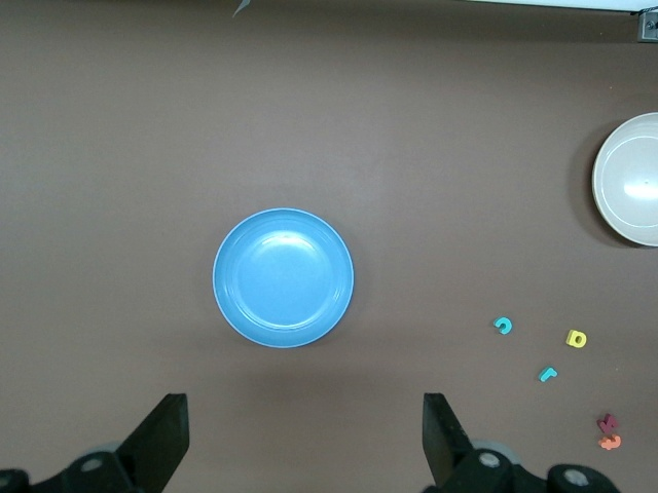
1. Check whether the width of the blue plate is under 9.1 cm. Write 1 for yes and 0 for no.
0
